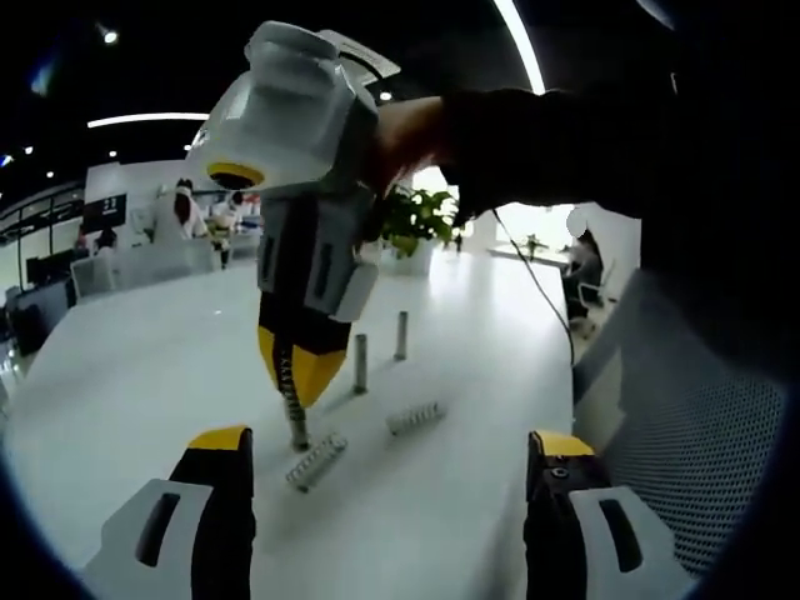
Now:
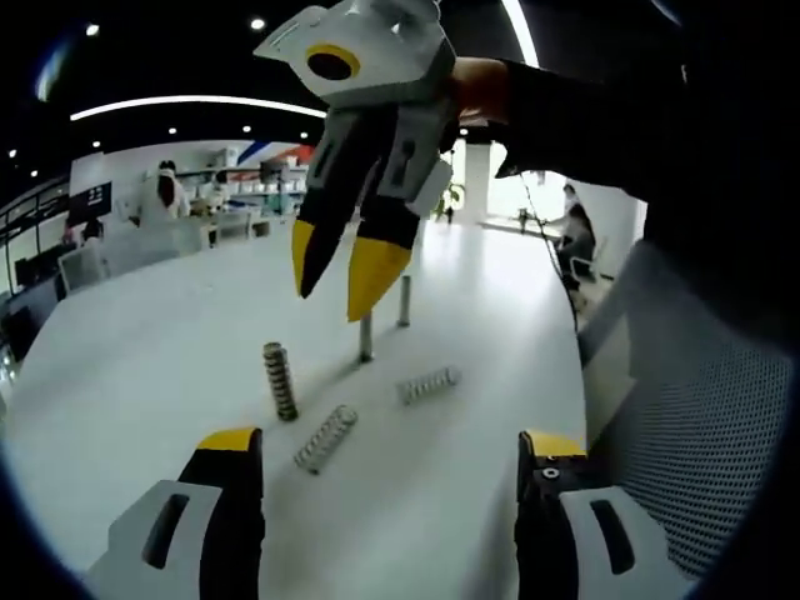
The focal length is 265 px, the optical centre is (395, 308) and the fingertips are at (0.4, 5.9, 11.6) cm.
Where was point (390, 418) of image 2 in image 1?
[379, 446]
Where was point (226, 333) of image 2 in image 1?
[233, 355]
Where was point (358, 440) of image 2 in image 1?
[348, 465]
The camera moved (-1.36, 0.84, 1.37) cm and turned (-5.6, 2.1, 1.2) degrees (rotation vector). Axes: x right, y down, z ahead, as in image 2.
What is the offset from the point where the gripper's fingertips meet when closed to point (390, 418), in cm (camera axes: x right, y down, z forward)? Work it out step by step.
Same point in image 1: (379, 446)
Lens distortion: too large to triangulate
Depth ≈ 17.4 cm
Right of the camera ≈ -0.4 cm
Down from the camera ≈ 7.7 cm
Offset = (right, down, depth) - fingertips = (-0.4, 7.7, 17.4) - (0.4, 5.9, 11.6) = (-0.8, 1.8, 5.8) cm
Between the fingers? no
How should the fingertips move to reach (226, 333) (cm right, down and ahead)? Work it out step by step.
Same point in image 1: (233, 355)
Lens distortion: too large to triangulate
Depth ≈ 26.8 cm
Right of the camera ≈ -20.1 cm
Down from the camera ≈ 2.9 cm
Offset = (right, down, depth) - fingertips = (-20.1, 2.9, 26.8) - (0.4, 5.9, 11.6) = (-20.5, -3.0, 15.2) cm
Between the fingers? no
